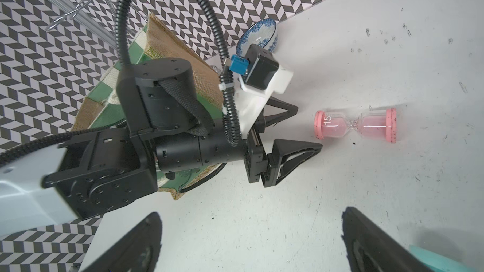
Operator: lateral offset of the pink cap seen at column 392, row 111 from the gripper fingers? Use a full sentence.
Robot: Measured sideways from the fingers, the position of the pink cap seen at column 392, row 111 is 0.192 m to the right.
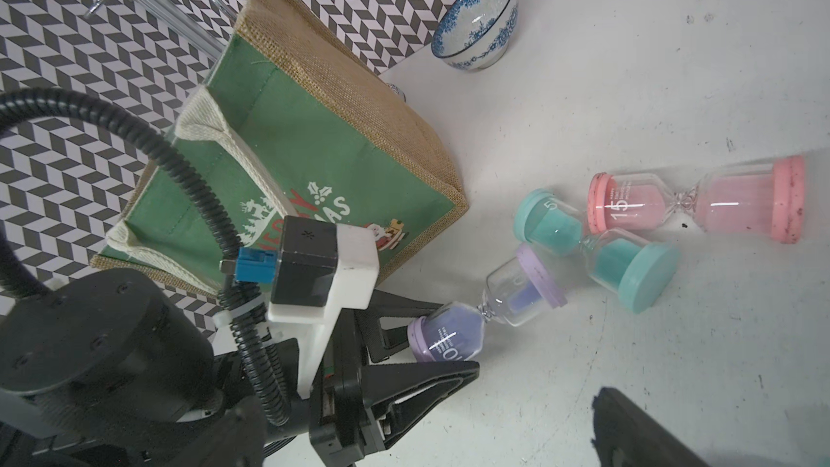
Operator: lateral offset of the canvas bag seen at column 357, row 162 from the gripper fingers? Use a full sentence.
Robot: Measured sideways from the fingers, the position of the canvas bag seen at column 357, row 162 is 0.048 m to the left.
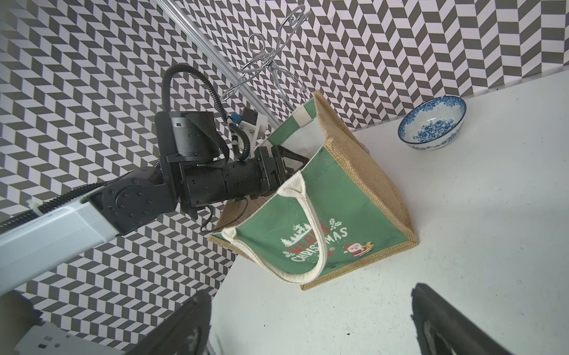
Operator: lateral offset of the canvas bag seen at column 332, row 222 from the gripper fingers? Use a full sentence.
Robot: Measured sideways from the fingers, the position of the canvas bag seen at column 332, row 222 is 0.048 m to the right.
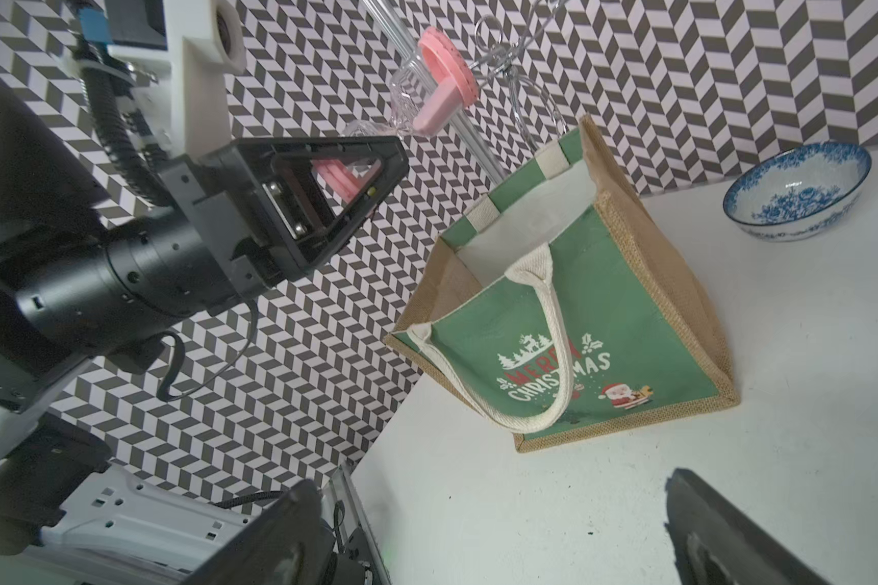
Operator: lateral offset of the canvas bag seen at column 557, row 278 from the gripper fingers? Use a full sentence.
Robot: Measured sideways from the fingers, the position of the canvas bag seen at column 557, row 278 is 0.063 m to the right.
